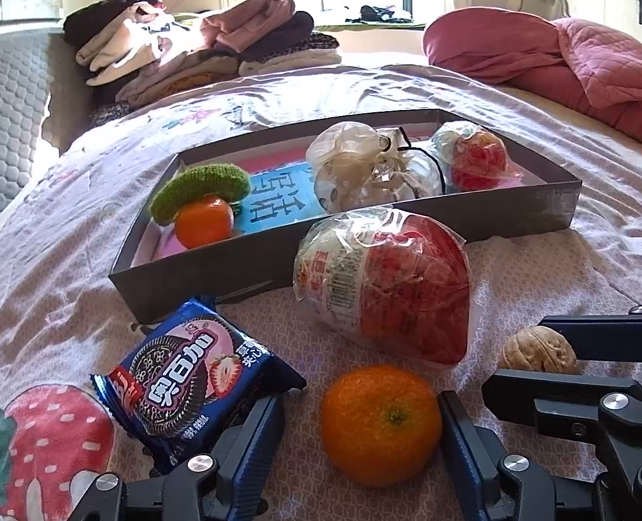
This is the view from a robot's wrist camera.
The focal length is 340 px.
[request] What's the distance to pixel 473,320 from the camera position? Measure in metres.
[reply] Estimated at 0.134m.
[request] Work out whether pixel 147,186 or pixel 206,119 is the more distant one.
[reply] That's pixel 206,119.
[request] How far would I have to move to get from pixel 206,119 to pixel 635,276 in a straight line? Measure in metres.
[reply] Roughly 0.613m.
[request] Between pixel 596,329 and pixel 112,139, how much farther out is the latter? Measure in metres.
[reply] Approximately 0.488m.
